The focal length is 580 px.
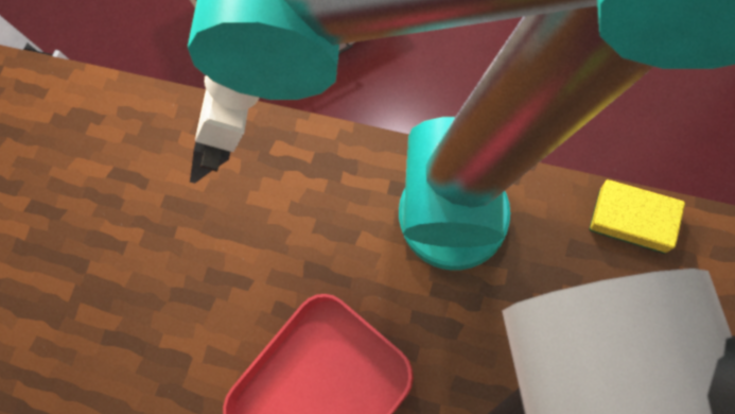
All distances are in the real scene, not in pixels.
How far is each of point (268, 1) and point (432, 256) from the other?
0.427 m

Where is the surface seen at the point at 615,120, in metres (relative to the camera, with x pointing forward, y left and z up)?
(1.639, -0.705, 0.246)

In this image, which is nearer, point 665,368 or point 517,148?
point 665,368

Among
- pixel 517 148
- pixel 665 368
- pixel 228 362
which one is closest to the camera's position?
pixel 665 368

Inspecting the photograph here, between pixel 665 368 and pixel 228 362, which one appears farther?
pixel 228 362

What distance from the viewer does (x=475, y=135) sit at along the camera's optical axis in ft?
1.528

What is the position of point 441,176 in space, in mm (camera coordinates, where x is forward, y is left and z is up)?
(563, -72, 30)

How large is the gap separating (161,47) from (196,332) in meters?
1.437

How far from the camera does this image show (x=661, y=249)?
71.0cm

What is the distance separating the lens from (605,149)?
1.619 m

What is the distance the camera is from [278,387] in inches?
28.88

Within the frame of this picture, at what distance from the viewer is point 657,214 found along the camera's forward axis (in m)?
0.701

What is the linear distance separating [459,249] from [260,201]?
0.288m

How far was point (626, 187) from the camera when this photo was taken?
71.6 centimetres

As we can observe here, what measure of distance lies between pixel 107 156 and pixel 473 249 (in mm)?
561

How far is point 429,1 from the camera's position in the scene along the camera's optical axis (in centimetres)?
32.1

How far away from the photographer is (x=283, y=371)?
739 mm
